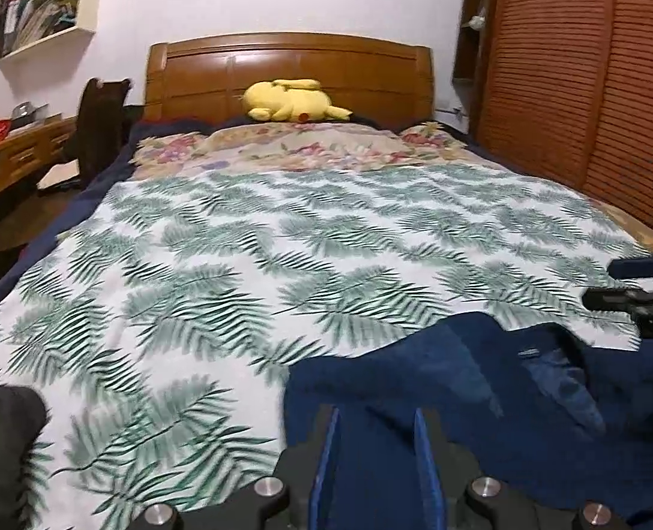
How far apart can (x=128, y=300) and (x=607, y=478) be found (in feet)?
1.71

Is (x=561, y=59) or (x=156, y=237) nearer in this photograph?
(x=156, y=237)

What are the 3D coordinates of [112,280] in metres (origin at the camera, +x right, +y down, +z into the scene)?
(-0.297, 0.010, 0.451)

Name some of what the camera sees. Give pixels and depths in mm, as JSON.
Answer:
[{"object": "bed", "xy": [276, 258], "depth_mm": 519}]

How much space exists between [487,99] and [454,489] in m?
1.82

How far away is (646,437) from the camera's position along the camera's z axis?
0.664ft

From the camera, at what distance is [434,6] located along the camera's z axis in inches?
65.20

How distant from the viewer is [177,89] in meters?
1.54

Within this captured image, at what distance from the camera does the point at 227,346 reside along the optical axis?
34.4 cm

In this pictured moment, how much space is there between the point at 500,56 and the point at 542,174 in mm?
649

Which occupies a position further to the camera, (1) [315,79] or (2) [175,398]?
(1) [315,79]

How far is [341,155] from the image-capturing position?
4.081ft

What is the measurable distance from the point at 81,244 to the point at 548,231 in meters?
0.89

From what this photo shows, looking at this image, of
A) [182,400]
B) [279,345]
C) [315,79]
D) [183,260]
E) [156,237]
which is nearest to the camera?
[182,400]

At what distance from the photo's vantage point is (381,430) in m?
0.24

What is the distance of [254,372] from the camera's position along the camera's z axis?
0.32 meters

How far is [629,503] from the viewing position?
15.4cm

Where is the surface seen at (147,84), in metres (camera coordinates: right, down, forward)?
(-0.894, -0.905, 1.503)
